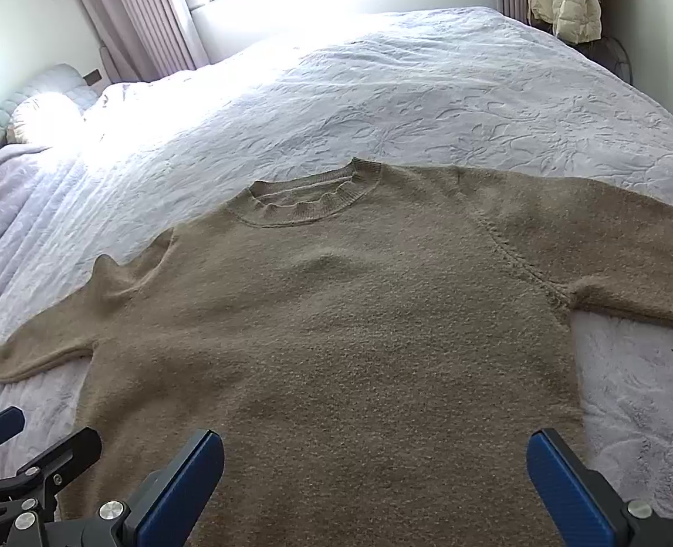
<question>Distance of the surface at (102, 318) from the lens in m?</question>
<answer>about 0.334 m</answer>
<question>What is the depth value of the surface at (668, 443) in m?</question>
<answer>about 0.116 m</answer>
<question>From where the camera is, is the surface at (594, 462) the more distant one compared to the surface at (584, 380)?</question>
<answer>nope</answer>
<question>For the surface at (629, 427) and the surface at (227, 336), which is farther from the camera?</question>
<answer>the surface at (227, 336)</answer>
<question>How far away does the surface at (621, 193) sit from the point where this was shot in m?</question>
<answer>about 0.232 m</answer>
<question>What's the length of the vector from the surface at (594, 462) to the surface at (629, 427) in m?</question>
<answer>about 0.031 m</answer>
<question>Measure the surface at (621, 193) to the surface at (227, 336), straight line. Report lengths in m.</question>
<answer>about 0.344 m</answer>
